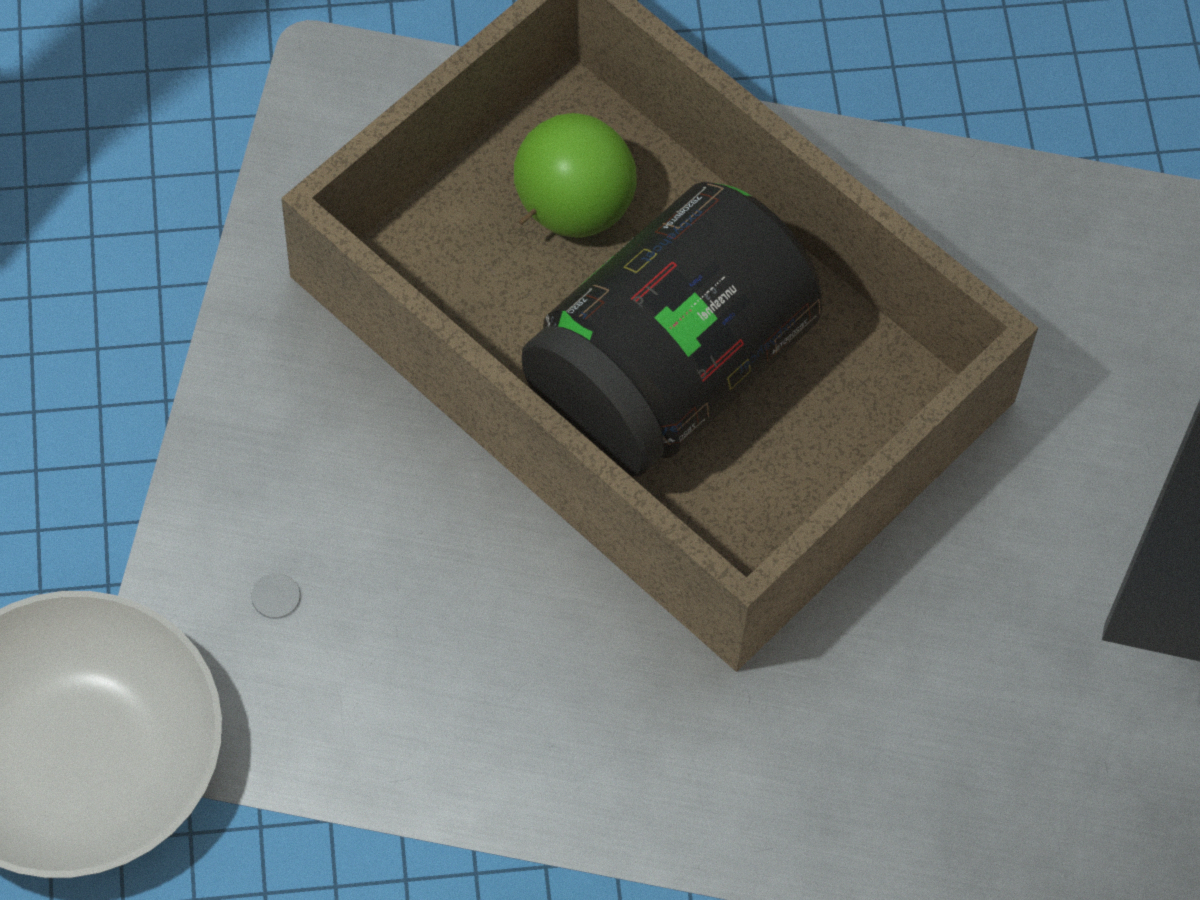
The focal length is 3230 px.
Please report the distance between the lens and the jar at (675, 325).
A: 2.71 metres B: 1.48 metres
=> B
What's the distance to the bowl at (98, 732) from the camera position?
A: 1.47 metres B: 2.51 metres C: 4.28 metres
=> A
Give the depth of the coin at (275, 596) relative to the camera.
A: 0.84 metres B: 1.51 metres C: 2.73 metres D: 4.93 metres
=> B
How far is the spot at pixel (466, 340) to the bowl at (98, 732)?
A: 0.13 metres B: 0.25 metres
=> B
How far would I have to move to get from the jar at (675, 325) to the coin at (275, 596) in a straight line?
A: 0.23 metres B: 0.15 metres
=> A
What's the distance from my viewpoint to the spot at pixel (466, 340)?
A: 1.49 metres B: 2.63 metres C: 4.63 metres
=> A
What's the camera's distance to the spot at pixel (405, 82)?
A: 1.64 metres B: 0.58 metres C: 0.35 metres D: 0.98 metres
=> A
please estimate depth for the spot at pixel (64, 798)
A: 1.46 metres B: 1.04 metres
=> A
